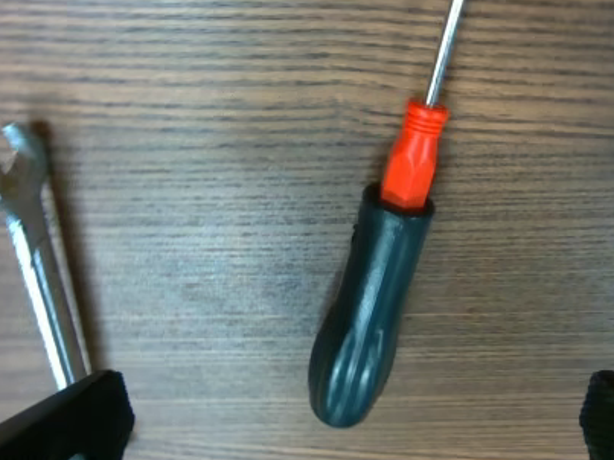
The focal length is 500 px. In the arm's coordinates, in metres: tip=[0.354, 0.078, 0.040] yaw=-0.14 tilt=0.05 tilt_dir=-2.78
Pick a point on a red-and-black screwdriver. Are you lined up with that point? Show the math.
Red-and-black screwdriver: pixel (354, 348)
Spot straight below the gripper: (363, 288)
Gap right in the picture ≈ -0.002 m
Gap up in the picture ≈ -0.019 m
Picture right, in the arm's axes = (cos(yaw), sin(yaw)) = (cos(-0.14), sin(-0.14)) = (0.990, -0.140)
Picture up, in the arm's axes = (-sin(yaw), cos(yaw)) = (0.140, 0.990)
Move = gap right * picture right + gap up * picture up = -0.002 * (0.990, -0.140) + (-0.019) * (0.140, 0.990) = (-0.005, -0.019) m
New position = tip + move = (0.354, 0.078) + (-0.005, -0.019) = (0.349, 0.059) m
Distance to move = sqrt((-0.005)^2 + (-0.019)^2) = 0.01965 m
Lined up (within 0.02 m)? 0.01965 < 0.02, so yes
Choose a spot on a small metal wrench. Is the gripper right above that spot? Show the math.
Small metal wrench: pixel (9, 189)
Spot straight below the gripper: (363, 288)
Gap right in the picture ≈ -0.084 m
Gap up in the picture ≈ 0.027 m
Picture right, in the arm's axes = (cos(yaw), sin(yaw)) = (cos(-0.14), sin(-0.14)) = (0.990, -0.140)
Picture up, in the arm's axes = (-sin(yaw), cos(yaw)) = (0.140, 0.990)
Move = gap right * picture right + gap up * picture up = -0.084 * (0.990, -0.140) + 0.027 * (0.140, 0.990) = (-0.079, 0.038) m
New position = tip + move = (0.354, 0.078) + (-0.079, 0.038) = (0.275, 0.116) m
Distance to move = sqrt((-0.079)^2 + 0.038^2) = 0.088 m
Lined up (within 0.02 m)? 0.088 >= 0.02, so no
